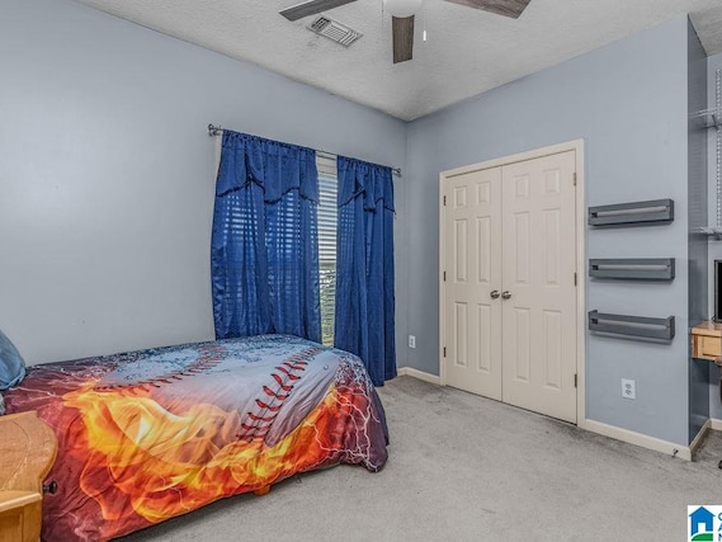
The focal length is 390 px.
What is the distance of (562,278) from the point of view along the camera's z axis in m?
2.94

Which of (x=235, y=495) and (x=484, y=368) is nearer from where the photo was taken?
(x=235, y=495)

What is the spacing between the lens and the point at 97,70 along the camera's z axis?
8.18ft

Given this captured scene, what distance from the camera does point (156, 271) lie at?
271 cm

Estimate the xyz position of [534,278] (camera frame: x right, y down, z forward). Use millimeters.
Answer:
(1407, 61, 3115)

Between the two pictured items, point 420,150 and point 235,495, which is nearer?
point 235,495

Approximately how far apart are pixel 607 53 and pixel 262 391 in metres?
3.16

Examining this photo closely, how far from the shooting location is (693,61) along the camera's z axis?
2.46 m

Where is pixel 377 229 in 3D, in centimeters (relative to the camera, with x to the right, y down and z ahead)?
(17, -41, 383)

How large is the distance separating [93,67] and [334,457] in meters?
2.75

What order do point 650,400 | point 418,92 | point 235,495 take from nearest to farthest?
point 235,495, point 650,400, point 418,92

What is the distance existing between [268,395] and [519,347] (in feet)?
7.09

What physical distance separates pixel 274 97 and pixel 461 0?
1879 millimetres

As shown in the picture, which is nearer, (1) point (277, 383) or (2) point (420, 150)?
(1) point (277, 383)

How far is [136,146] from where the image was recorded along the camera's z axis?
8.64 feet

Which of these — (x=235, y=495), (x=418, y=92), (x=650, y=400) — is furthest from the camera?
(x=418, y=92)

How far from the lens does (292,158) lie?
3.25m

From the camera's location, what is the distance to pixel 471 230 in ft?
11.8

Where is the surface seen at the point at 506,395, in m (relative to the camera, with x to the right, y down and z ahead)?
(1.25, 1.06, 3.31)

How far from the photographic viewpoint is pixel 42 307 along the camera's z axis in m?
2.34

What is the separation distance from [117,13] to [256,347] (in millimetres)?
2271

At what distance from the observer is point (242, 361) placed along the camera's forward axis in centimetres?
225

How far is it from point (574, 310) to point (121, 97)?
3.43m
